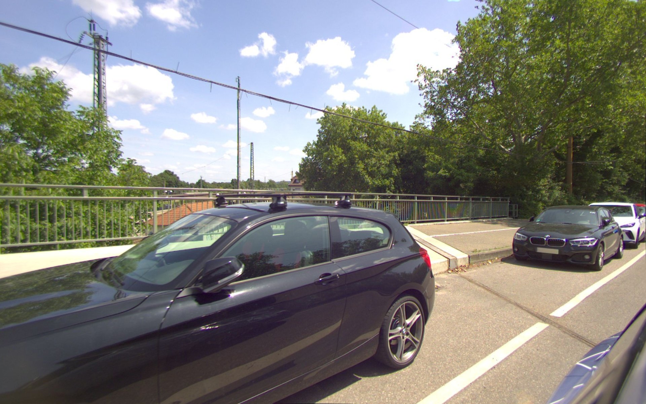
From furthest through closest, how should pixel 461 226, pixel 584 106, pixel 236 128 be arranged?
pixel 236 128
pixel 584 106
pixel 461 226

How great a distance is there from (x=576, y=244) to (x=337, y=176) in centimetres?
4208

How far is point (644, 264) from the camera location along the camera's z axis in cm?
804

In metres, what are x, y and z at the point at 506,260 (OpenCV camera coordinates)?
(4.69, 1.49, 8.35)

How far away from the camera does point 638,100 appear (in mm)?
20925

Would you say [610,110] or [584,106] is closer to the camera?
[610,110]

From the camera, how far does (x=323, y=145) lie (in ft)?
188

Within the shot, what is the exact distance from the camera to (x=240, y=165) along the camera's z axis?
55.9 metres

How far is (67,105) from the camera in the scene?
9.60 meters

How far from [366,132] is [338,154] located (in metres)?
7.76

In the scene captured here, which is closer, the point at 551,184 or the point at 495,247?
the point at 495,247

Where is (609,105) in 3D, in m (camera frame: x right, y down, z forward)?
(18.86, -5.78, 21.68)

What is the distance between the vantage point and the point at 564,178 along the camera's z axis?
105 ft

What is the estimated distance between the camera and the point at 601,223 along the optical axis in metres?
8.13

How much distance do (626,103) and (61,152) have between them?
30.7 m

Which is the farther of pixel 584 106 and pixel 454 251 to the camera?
pixel 584 106

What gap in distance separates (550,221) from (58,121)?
14.1 m

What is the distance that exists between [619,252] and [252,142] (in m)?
61.1

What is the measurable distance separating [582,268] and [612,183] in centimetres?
3703

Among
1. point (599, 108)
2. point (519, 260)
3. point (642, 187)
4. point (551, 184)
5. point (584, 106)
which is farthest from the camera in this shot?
point (642, 187)

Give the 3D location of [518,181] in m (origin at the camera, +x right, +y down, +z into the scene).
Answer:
(13.95, -1.11, 23.34)

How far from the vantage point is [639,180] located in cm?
5166

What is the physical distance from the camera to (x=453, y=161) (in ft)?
67.4
